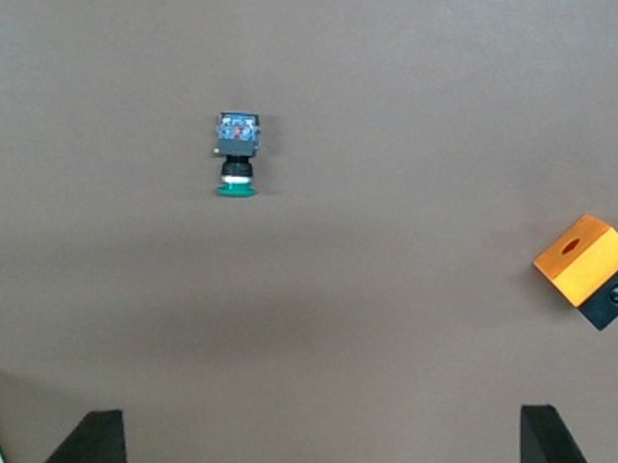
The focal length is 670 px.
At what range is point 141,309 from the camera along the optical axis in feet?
2.301

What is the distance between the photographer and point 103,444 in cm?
14.5

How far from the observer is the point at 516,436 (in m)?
0.691

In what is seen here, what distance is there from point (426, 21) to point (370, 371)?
13.87 inches

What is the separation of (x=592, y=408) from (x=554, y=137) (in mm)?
280

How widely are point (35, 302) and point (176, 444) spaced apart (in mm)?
204

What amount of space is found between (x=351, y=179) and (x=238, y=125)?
4.73 inches

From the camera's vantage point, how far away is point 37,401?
0.730 meters

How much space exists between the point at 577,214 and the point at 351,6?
0.979ft

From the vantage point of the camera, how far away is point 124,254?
69.2cm

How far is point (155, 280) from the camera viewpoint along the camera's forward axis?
694mm

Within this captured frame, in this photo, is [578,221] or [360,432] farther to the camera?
[360,432]

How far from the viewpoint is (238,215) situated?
67.4 centimetres

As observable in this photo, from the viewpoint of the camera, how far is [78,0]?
64.8cm

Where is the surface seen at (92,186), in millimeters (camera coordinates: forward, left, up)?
(682, 212, 46)

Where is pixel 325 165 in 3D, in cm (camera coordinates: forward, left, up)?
(65.5, -1.7, 6.5)

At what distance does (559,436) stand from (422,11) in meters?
0.547

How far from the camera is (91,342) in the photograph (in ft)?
2.338

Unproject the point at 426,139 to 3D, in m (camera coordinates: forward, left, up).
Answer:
(0.640, -0.114, 0.089)

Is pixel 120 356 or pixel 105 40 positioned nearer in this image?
pixel 105 40

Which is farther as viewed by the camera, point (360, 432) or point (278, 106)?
point (360, 432)
